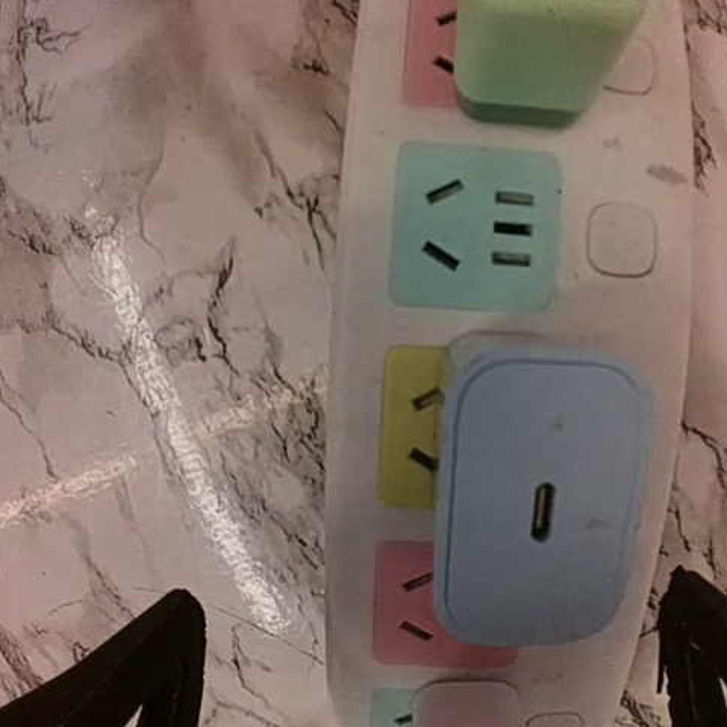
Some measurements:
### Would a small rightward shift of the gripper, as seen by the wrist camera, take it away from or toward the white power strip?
Toward

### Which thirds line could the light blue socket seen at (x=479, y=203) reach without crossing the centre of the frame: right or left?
Right

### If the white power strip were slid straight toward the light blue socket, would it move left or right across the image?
Left

